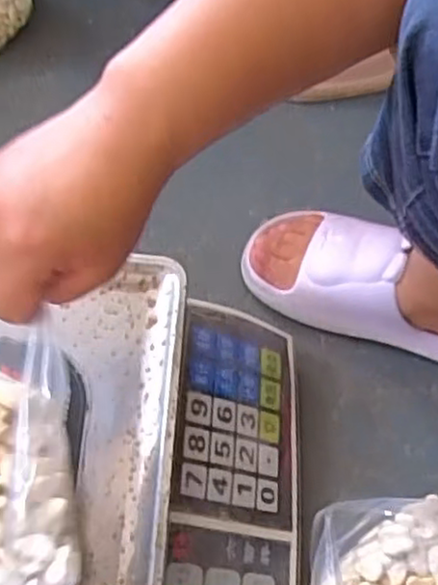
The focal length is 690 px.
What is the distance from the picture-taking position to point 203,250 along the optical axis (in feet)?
2.139

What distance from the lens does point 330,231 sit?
0.604m

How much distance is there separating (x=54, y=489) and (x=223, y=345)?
0.189m

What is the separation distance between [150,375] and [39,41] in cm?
44.1

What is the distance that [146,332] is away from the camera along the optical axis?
485 millimetres

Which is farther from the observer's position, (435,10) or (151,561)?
(151,561)

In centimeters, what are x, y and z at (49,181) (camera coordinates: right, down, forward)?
(-7.2, -4.7, 28.3)

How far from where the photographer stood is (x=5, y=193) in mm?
285

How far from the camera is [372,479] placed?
22.54 inches

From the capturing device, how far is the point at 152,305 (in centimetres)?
49.3

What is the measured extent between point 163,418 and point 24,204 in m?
0.216

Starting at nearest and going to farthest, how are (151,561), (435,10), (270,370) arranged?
(435,10), (151,561), (270,370)

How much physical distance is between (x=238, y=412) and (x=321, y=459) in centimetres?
9.1

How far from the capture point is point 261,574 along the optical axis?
1.637ft

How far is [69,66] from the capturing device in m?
0.741

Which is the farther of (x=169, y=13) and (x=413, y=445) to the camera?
(x=413, y=445)

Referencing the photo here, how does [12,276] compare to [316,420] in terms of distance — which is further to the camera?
[316,420]

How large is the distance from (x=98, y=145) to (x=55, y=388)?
191 millimetres

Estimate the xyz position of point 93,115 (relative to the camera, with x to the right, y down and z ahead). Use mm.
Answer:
(-55, -78, 297)

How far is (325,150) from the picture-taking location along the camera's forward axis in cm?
70.2

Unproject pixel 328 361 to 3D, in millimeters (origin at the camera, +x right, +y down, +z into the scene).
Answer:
(94, 60, 613)

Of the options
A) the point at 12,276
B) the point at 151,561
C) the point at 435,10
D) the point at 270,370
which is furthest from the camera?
the point at 270,370

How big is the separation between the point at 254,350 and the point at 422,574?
0.652 ft
